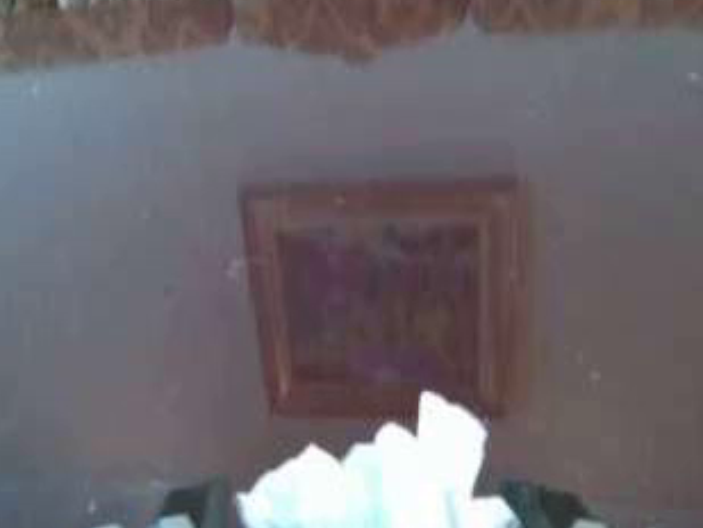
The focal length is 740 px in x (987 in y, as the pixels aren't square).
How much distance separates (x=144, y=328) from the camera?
11.98 inches

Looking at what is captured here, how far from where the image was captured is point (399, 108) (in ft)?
1.387

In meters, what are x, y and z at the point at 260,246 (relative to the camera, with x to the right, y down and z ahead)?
(-0.042, -0.006, 0.340)

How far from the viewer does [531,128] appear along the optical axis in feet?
1.284

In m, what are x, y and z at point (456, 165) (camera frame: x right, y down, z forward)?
(0.052, -0.037, 0.374)

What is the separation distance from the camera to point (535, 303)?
0.294m

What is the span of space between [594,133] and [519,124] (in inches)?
1.51

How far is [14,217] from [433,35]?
10.77 inches

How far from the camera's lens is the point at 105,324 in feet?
1.015

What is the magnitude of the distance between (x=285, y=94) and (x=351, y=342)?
19.5 centimetres

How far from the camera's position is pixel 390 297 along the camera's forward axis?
1.004ft

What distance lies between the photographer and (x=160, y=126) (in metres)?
0.437

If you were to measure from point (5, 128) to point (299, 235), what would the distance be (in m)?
0.230

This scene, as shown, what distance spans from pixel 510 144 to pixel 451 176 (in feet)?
0.125

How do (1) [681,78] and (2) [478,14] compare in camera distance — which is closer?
(1) [681,78]

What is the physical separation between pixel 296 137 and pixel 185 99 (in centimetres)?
9.4

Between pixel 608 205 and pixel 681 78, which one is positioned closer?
pixel 608 205

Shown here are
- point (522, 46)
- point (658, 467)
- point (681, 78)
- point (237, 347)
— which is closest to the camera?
point (658, 467)

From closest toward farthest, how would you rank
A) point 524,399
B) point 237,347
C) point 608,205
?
point 524,399
point 237,347
point 608,205

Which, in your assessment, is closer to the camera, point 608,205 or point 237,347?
point 237,347

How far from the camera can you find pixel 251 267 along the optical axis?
330 millimetres

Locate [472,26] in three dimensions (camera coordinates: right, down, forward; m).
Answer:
(0.079, -0.118, 0.494)

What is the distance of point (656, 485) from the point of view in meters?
0.230
